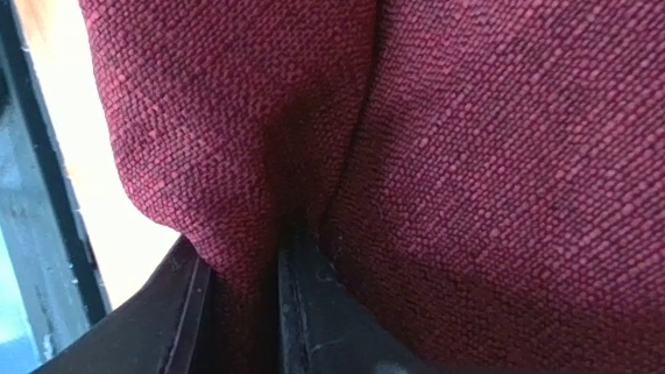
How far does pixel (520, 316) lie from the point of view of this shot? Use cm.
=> 10.6 centimeters.
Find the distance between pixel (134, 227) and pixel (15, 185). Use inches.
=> 6.2 inches.
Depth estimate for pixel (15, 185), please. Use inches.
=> 14.6 inches.
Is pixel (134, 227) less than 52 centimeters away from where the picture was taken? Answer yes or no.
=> Yes.
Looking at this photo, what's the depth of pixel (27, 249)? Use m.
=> 0.383 meters.
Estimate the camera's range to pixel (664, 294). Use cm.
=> 8.9 centimeters.
